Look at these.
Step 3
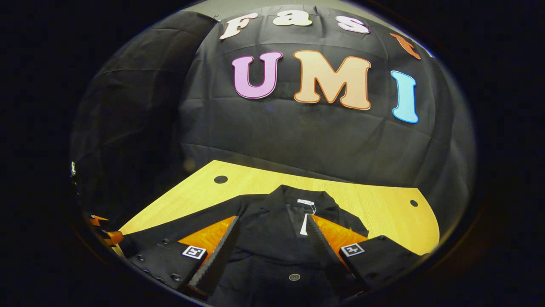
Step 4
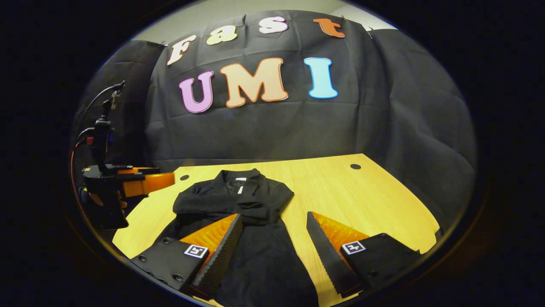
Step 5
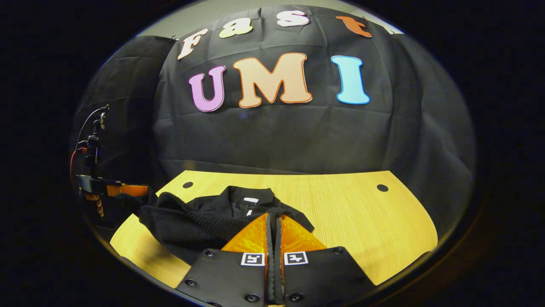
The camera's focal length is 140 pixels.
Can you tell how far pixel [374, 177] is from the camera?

20 in

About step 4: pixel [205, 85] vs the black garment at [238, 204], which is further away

pixel [205, 85]

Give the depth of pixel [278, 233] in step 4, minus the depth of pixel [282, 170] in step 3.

-17 in

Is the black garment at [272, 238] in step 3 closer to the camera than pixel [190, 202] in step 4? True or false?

true

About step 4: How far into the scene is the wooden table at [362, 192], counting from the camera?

16 in

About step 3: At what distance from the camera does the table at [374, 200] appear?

16 in

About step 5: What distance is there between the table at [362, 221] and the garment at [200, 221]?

16 in

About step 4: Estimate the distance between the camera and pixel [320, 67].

22 in

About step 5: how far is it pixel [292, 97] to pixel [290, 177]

16 in

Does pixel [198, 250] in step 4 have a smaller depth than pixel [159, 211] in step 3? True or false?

true

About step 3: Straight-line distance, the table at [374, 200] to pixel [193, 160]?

46 in

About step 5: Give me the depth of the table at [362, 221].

12 in

